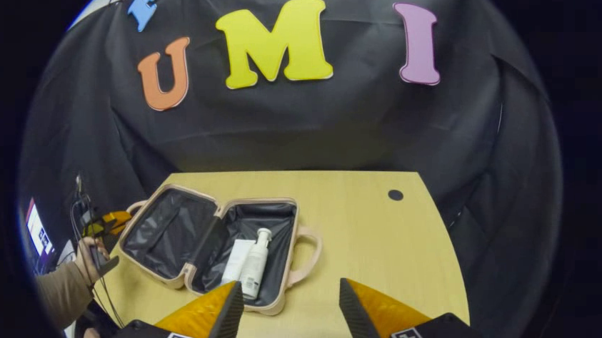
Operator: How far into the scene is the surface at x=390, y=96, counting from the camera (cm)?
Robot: 72.8
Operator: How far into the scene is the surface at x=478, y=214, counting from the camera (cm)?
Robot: 87.7
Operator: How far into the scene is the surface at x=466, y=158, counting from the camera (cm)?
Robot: 80.8
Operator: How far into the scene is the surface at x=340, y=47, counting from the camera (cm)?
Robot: 66.7
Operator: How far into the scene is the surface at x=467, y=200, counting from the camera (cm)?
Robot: 92.8
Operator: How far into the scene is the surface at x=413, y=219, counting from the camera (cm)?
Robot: 63.7
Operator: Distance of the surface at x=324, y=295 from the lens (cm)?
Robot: 44.8
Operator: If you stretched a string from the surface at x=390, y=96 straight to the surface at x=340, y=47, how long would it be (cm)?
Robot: 24.8
